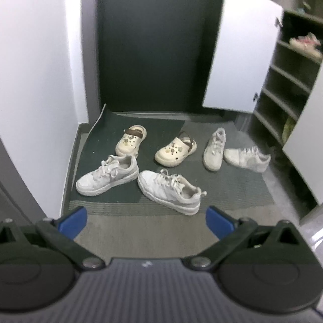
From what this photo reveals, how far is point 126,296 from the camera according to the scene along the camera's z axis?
4.4 centimetres

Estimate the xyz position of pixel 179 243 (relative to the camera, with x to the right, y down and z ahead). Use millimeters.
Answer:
(71, 300, 632)

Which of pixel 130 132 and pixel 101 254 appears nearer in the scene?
pixel 101 254

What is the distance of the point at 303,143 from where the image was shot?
669mm

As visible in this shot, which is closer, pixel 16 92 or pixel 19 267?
pixel 19 267

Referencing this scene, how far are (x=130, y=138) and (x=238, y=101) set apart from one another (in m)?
0.674

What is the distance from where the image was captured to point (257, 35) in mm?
706

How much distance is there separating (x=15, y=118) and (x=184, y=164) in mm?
752

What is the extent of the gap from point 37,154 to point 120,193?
38.5cm

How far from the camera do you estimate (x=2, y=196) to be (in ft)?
0.826

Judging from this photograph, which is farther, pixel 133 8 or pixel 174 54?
pixel 174 54

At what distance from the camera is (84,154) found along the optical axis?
0.890 metres

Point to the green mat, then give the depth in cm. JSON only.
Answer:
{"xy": [224, 196], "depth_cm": 79.8}

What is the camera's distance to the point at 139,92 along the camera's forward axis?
3.662 feet

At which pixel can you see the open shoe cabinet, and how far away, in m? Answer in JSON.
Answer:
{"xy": [281, 99], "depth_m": 0.873}

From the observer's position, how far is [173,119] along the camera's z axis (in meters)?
1.200

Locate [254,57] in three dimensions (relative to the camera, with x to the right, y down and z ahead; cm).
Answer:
(52.1, -57.0, 79.7)

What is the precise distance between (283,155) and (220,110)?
21.80 inches

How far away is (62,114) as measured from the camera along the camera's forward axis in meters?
0.699
